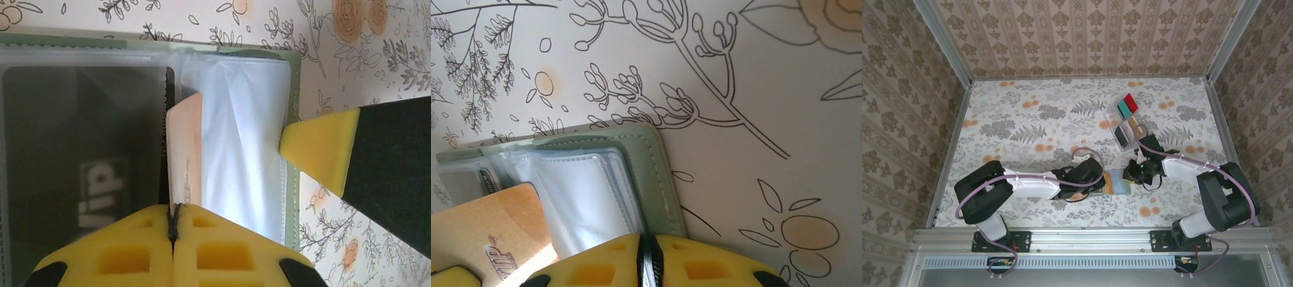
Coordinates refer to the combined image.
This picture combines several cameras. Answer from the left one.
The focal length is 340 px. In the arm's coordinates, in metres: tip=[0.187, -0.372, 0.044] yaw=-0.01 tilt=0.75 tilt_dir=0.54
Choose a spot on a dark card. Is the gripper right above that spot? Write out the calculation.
Dark card: pixel (76, 168)
Where the gripper would land: (122, 195)
Gap right in the image ≈ -0.015 m
Gap up in the image ≈ 0.013 m
Image right, in the arm's axes = (cos(yaw), sin(yaw)) = (cos(-0.01), sin(-0.01)) = (1.000, -0.010)
Image up, in the arm's axes = (-sin(yaw), cos(yaw)) = (0.010, 1.000)
Move = gap right × image right + gap up × image up = -0.015 × (1.000, -0.010) + 0.013 × (0.010, 1.000) = (-0.015, 0.013) m
Target = tip + move = (0.187, -0.372) + (-0.015, 0.013) = (0.172, -0.359) m
Distance to move = √((-0.015)² + 0.013²) = 0.01985 m
Lined up (within 0.02 m)? 0.01985 < 0.02, so yes
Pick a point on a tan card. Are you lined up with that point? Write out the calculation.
Tan card: pixel (185, 142)
Where the gripper would land: (122, 195)
Gap right in the image ≈ 0.013 m
Gap up in the image ≈ 0.019 m
Image right, in the arm's axes = (cos(yaw), sin(yaw)) = (cos(-0.01), sin(-0.01)) = (1.000, -0.010)
Image up, in the arm's axes = (-sin(yaw), cos(yaw)) = (0.010, 1.000)
Move = gap right × image right + gap up × image up = 0.013 × (1.000, -0.010) + 0.019 × (0.010, 1.000) = (0.013, 0.019) m
Target = tip + move = (0.187, -0.372) + (0.013, 0.019) = (0.200, -0.353) m
Distance to move = √(0.013² + 0.019²) = 0.023 m
Lined up (within 0.02 m)? 0.023 ≥ 0.02, so no
